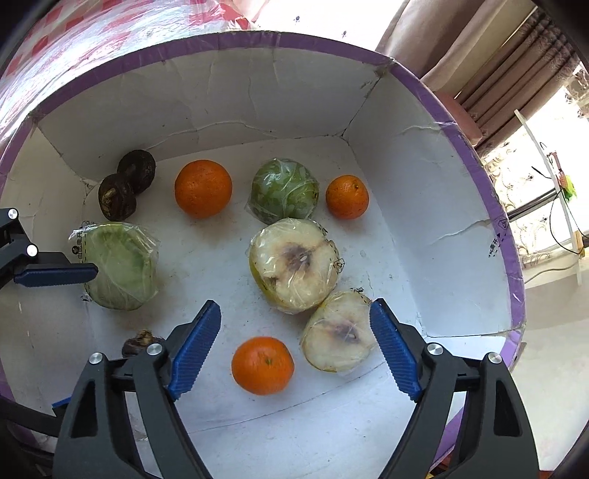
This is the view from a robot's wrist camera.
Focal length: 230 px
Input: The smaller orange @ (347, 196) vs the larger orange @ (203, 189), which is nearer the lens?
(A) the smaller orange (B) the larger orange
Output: B
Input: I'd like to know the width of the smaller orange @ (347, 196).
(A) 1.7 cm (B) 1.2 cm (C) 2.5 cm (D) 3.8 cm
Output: D
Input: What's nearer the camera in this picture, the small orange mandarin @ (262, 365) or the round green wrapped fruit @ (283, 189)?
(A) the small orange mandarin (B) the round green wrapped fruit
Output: A
